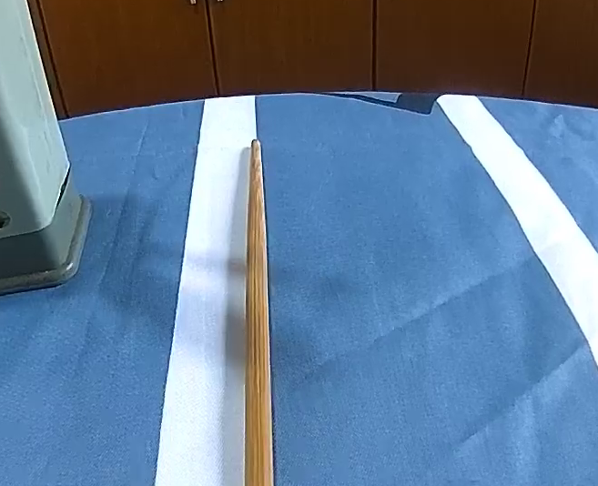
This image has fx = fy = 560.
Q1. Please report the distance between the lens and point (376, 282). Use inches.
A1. 7.3 in

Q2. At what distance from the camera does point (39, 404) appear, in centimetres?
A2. 14.7 cm

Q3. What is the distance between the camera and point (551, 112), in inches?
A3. 12.4 in

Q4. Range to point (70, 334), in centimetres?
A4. 17.0 cm

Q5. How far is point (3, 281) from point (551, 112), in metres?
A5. 0.305 m

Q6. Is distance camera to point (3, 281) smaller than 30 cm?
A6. yep

